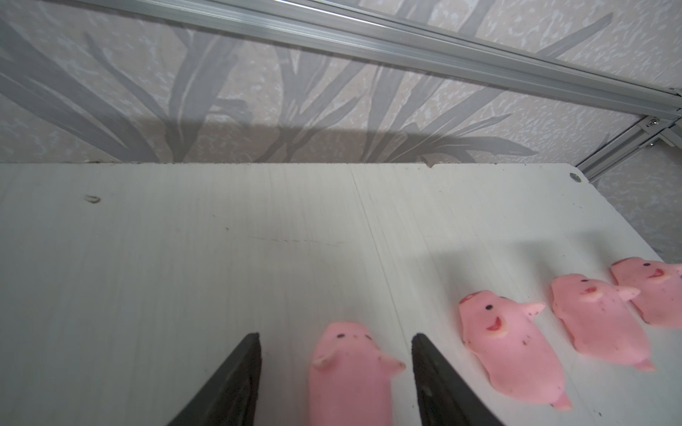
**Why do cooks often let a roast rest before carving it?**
Resting helps the meat hold on to its juices when it is cut.

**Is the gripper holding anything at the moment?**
No, its black fingers are open and don't appear to be holding anything.

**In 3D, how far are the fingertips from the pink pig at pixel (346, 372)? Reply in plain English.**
The distance from the fingertips to the pink pig at pixel (346, 372) is 1.3 cm.

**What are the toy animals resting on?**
The toy pigs are resting on a white, slightly worn board or tabletop.

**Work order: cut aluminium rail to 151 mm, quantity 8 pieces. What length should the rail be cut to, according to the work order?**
151 mm

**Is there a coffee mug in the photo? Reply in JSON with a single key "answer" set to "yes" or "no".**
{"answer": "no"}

